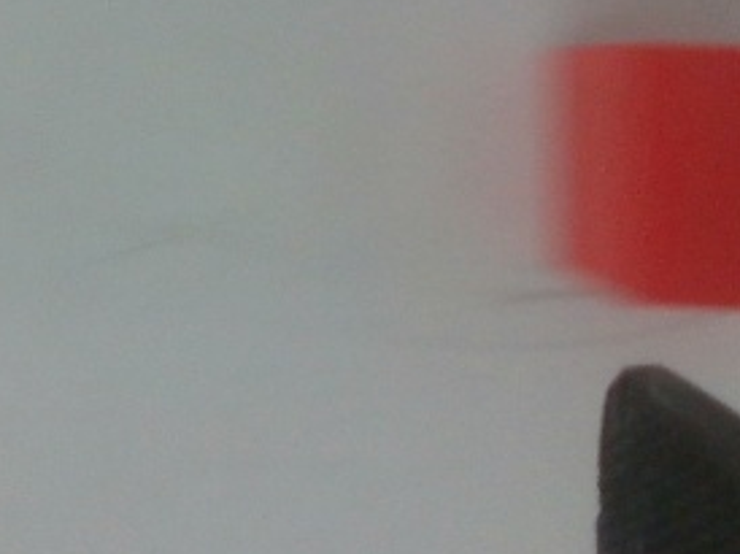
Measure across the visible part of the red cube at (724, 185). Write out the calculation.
Physical size ≈ 4.4 cm
Endpoints: (723, 305), (726, 46)
Size in pixels = √((726 - 723)² + (305 - 46)²) = 259 px
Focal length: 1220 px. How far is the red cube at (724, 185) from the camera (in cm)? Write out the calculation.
Distance = focal length · physical size / size in pixels = 1220 · 4.4 / 259 = 20.7 cm
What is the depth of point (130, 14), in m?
0.27
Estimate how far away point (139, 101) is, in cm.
27.1
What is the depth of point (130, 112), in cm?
27.2
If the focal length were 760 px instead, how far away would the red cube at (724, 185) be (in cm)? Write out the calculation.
Distance = focal length · physical size / size in pixels = 760 · 4.4 / 259 = 12.9 cm
